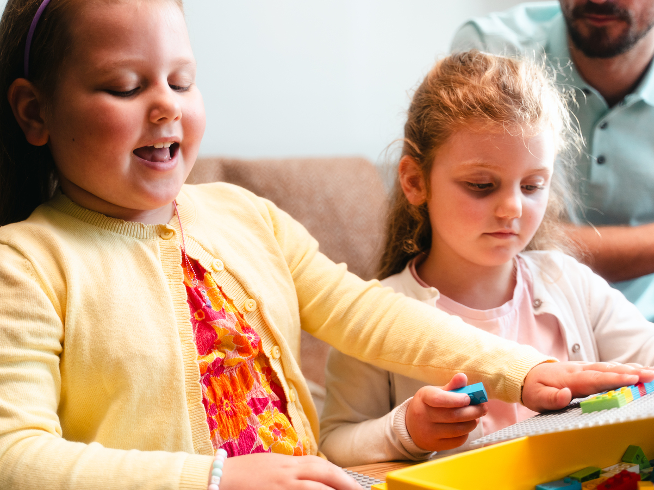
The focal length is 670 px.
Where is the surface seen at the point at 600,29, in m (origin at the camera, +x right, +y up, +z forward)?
(0.58, 0.45, 1.41)

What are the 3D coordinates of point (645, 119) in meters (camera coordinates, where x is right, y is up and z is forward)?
(0.69, 0.27, 1.45)

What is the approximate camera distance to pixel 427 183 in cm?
99

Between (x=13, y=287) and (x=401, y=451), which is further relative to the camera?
(x=401, y=451)

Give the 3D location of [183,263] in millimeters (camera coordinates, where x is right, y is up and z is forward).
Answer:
(-157, -20, 736)

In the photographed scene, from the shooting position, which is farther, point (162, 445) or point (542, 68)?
point (542, 68)

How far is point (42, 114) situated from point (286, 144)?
4.02 feet

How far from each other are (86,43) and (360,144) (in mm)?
1442

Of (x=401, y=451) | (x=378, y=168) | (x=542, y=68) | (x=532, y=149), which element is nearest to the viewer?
(x=401, y=451)

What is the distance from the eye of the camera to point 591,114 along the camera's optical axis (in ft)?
4.77

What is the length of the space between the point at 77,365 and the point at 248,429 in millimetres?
189

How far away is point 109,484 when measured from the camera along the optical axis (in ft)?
1.75

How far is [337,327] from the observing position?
32.7 inches

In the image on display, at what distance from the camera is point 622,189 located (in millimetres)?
1443

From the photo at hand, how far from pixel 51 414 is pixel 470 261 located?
2.00ft

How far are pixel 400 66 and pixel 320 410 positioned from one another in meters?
1.22

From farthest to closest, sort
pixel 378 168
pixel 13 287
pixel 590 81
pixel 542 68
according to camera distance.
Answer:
pixel 378 168 → pixel 590 81 → pixel 542 68 → pixel 13 287

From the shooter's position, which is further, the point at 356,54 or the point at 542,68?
the point at 356,54

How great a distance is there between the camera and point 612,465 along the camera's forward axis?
62 centimetres

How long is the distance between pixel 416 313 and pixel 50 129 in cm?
45

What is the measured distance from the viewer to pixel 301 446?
75 cm

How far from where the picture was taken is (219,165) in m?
1.49

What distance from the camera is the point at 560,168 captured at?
116 cm
